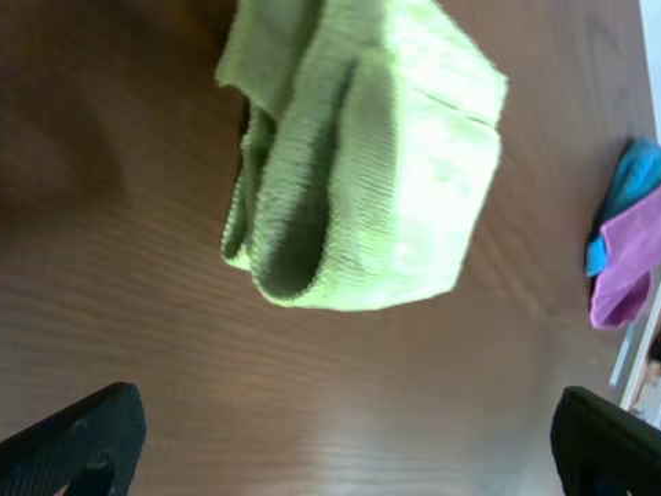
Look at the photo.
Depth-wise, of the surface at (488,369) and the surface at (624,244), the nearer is the surface at (488,369).
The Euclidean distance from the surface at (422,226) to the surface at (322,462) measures 14.7 centimeters.
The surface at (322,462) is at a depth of 25.0 centimeters.
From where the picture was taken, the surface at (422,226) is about 19.6 centimeters away.
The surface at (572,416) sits 8.6 centimeters from the camera.
